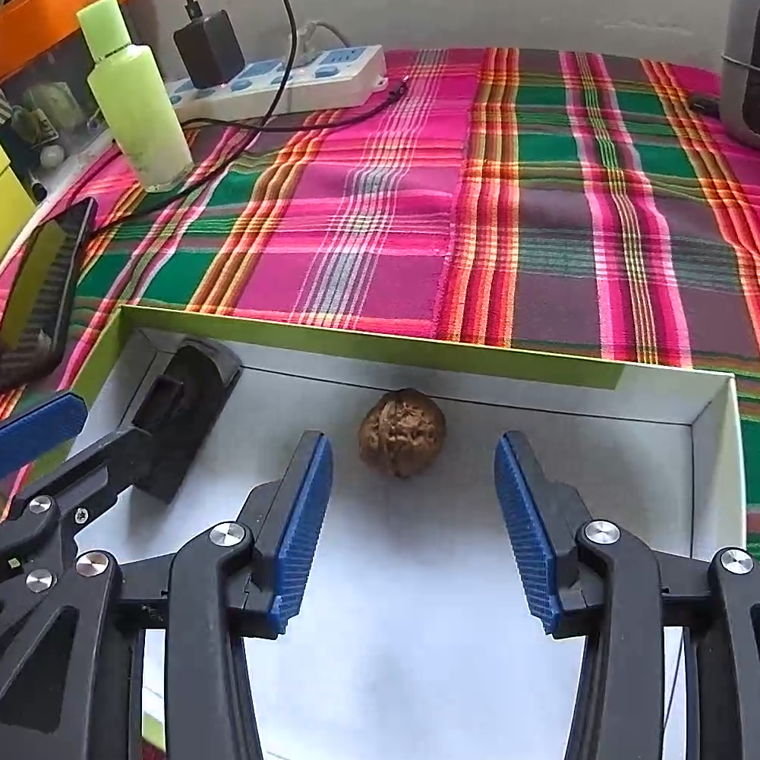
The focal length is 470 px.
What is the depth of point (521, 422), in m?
0.159
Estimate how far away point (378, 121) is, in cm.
30.7
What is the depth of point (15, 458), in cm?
11.7
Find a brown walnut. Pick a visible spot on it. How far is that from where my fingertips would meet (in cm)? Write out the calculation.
Where the fingertips would meet: pixel (412, 456), depth ≈ 12.9 cm
Brown walnut: pixel (403, 431), depth ≈ 14.1 cm
Forward = object depth - fingertip depth = 14.1 - 12.9 = 1.2 cm
Right of the fingertips ≈ -0.3 cm
Down from the fingertips ≈ -0.5 cm
Total distance = √(forward² + right² + down²) = √(1.2² + (-0.3)² + (-0.5)²) = 1.3 cm
